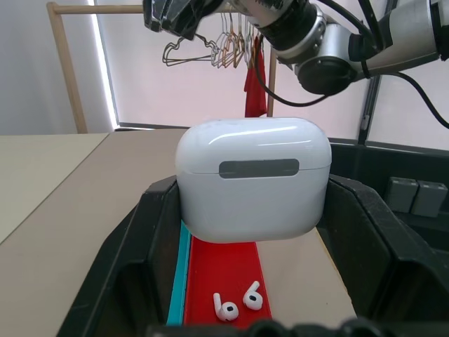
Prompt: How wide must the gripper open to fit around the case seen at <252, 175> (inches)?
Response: about 1.9 in

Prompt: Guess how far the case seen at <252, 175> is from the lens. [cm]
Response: about 8.5 cm

